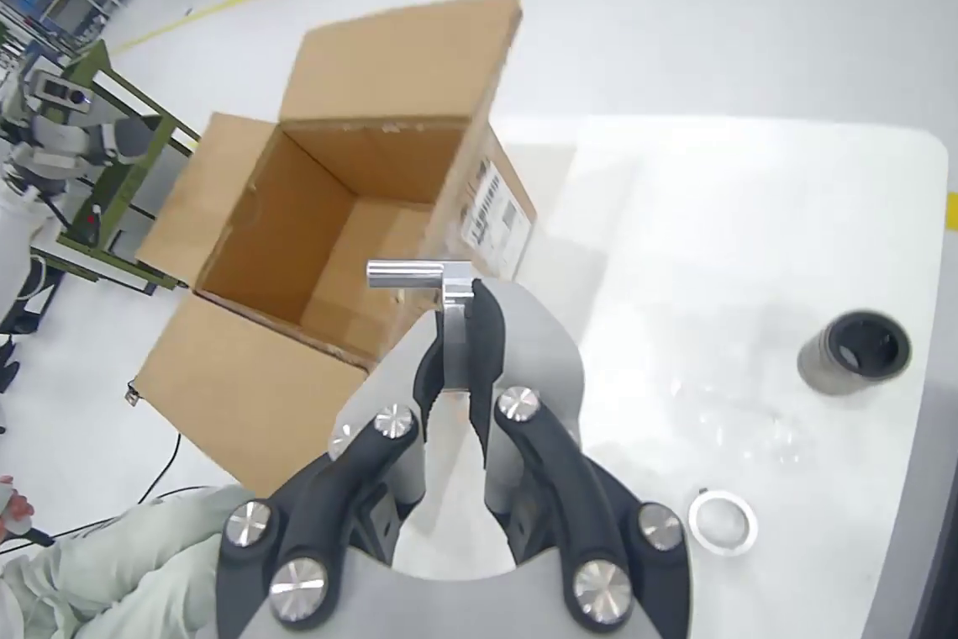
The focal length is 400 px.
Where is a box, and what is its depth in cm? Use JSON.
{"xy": [381, 158], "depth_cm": 47.6}
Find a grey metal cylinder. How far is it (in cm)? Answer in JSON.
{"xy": [863, 349], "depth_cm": 25.3}
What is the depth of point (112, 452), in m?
1.70
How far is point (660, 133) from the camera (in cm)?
44.4
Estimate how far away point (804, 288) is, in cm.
33.5
